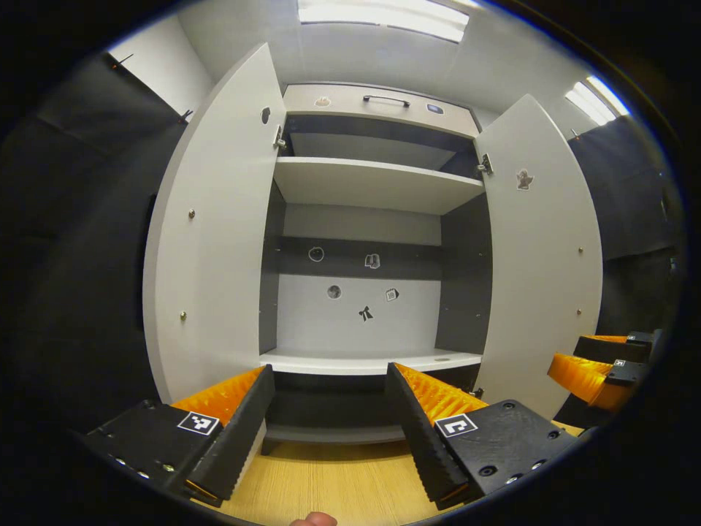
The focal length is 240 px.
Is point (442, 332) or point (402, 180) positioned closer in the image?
point (402, 180)

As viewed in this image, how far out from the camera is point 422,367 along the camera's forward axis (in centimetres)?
36.2

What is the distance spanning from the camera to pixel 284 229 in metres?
0.608

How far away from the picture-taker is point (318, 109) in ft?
1.235

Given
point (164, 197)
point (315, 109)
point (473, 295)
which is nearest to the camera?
point (164, 197)

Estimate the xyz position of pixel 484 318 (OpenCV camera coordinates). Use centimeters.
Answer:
(27.4, 12.7, 40.8)

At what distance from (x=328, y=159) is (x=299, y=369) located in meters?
0.422

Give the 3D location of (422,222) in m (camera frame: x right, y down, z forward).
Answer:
(0.212, -0.135, 0.656)

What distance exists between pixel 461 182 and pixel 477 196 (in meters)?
0.079

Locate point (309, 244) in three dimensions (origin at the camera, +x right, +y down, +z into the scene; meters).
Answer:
(-0.108, -0.057, 0.615)

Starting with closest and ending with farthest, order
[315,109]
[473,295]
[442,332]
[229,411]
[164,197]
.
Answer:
1. [229,411]
2. [164,197]
3. [315,109]
4. [473,295]
5. [442,332]

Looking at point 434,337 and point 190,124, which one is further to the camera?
point 434,337

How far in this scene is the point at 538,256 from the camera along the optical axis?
0.277 meters

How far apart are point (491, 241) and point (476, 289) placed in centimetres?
12.6

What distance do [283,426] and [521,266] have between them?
1.915 feet

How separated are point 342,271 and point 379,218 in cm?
19.6

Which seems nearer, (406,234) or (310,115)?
(310,115)

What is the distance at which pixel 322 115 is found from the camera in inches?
15.44

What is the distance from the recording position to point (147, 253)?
12.0 cm

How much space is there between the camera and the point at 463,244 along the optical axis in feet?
1.727

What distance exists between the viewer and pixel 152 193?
585 mm

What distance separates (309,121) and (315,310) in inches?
20.87

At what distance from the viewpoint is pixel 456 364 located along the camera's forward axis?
37.8 centimetres
